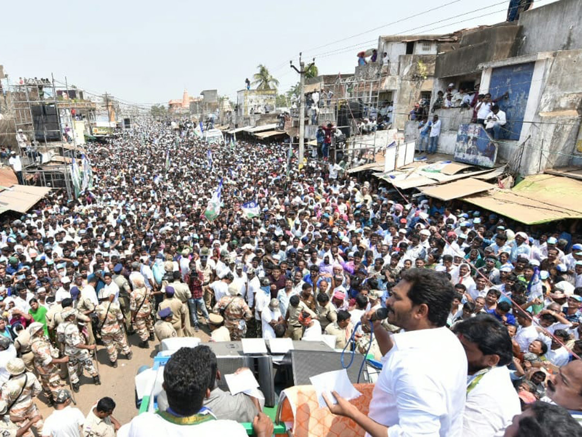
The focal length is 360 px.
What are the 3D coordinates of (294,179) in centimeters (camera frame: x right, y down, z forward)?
(16, -169, 1583)

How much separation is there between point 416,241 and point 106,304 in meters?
5.74

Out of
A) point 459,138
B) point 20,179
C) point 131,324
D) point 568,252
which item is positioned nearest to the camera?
point 131,324

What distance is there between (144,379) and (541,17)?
16.1 m

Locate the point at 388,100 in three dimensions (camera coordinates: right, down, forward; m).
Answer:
(6.19, -7.49, 22.91)

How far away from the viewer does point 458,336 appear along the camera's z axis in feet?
6.08

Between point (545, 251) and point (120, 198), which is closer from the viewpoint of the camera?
point (545, 251)

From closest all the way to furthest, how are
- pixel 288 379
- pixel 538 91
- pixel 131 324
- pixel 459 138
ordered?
pixel 288 379
pixel 131 324
pixel 538 91
pixel 459 138

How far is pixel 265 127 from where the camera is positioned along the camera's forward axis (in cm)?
3653

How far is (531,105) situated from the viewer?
10.7 m

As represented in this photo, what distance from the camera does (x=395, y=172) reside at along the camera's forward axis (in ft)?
44.5

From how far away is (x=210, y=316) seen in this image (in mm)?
4812

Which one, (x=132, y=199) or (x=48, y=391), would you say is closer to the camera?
(x=48, y=391)

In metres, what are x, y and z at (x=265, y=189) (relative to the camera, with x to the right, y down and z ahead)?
(-1.05, -1.16, 14.55)

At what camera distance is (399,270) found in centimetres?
644

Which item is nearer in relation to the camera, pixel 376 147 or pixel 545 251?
pixel 545 251

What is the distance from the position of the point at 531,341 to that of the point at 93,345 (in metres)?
5.75

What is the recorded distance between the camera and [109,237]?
880 centimetres

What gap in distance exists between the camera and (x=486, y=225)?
30.9 ft

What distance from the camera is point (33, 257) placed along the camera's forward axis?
8.00 meters

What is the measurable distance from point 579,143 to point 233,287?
10795 millimetres

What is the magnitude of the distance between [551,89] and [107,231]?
12.9 m

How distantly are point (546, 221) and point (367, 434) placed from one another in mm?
8020
